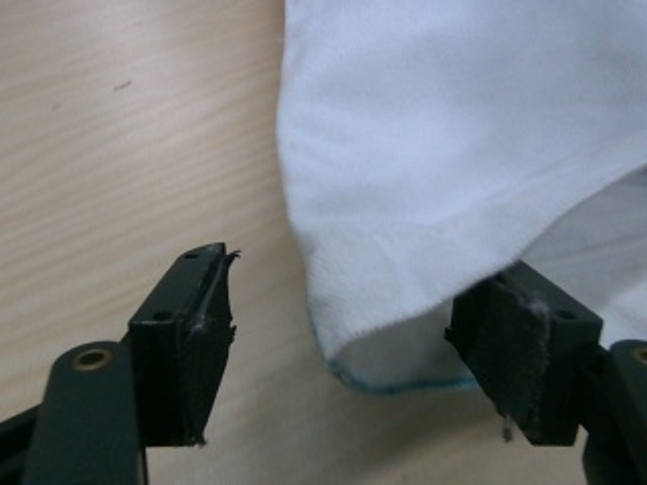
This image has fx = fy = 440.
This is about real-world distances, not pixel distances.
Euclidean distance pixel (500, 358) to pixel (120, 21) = 281 mm
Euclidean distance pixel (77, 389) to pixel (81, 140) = 169 mm
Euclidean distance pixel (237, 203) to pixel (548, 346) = 125 mm
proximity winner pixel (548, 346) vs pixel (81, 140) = pixel (548, 346)
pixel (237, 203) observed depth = 170 mm
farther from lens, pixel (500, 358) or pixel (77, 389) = pixel (500, 358)
